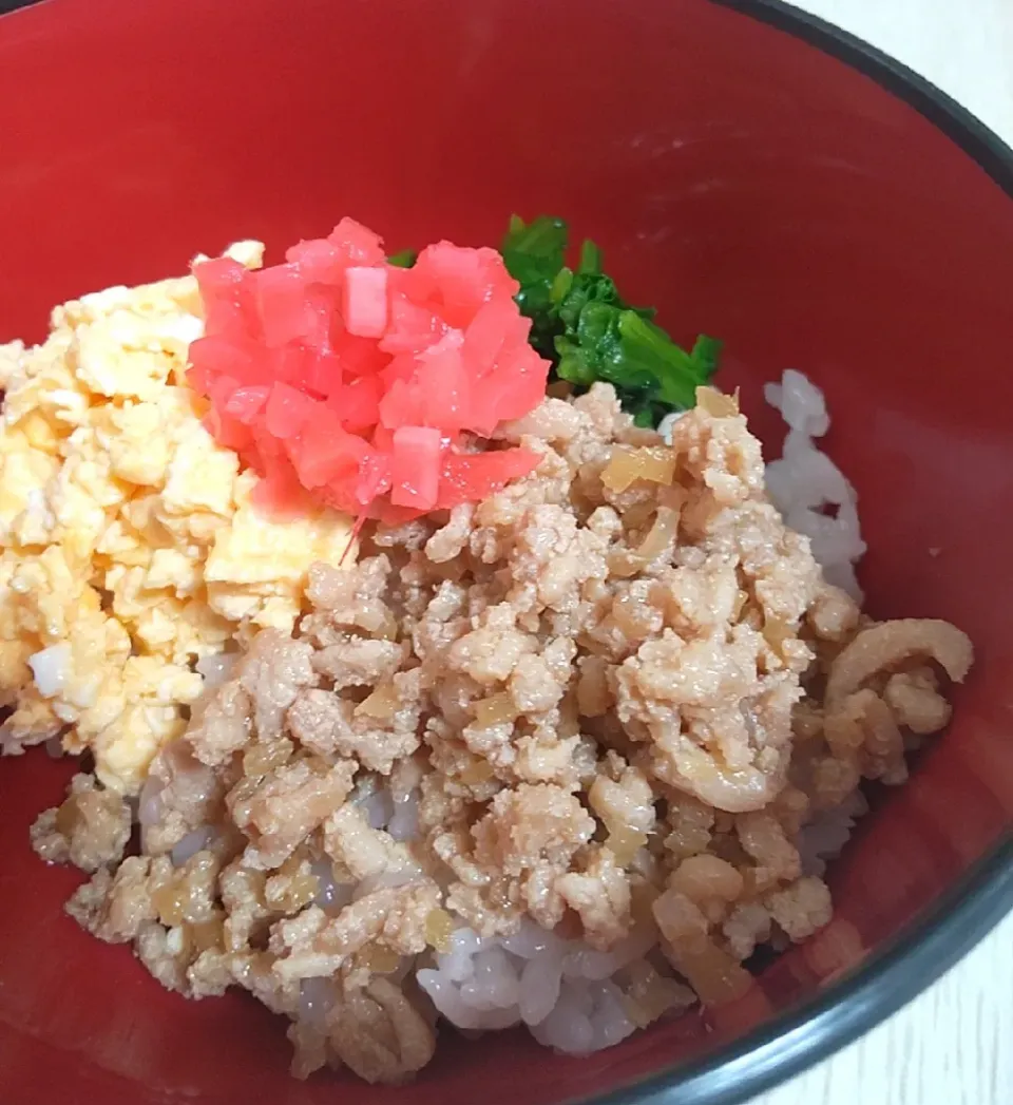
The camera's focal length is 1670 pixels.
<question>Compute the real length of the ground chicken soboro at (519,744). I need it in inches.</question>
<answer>The physical length of the ground chicken soboro at (519,744) comes to roughly 3.2 in.</answer>
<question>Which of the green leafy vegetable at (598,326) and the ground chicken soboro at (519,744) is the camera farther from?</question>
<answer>Of the green leafy vegetable at (598,326) and the ground chicken soboro at (519,744), the one sitting further away is the green leafy vegetable.</answer>
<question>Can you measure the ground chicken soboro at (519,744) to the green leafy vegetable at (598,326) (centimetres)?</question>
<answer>As the crow flies, the ground chicken soboro at (519,744) to the green leafy vegetable at (598,326) is 5.2 cm.</answer>
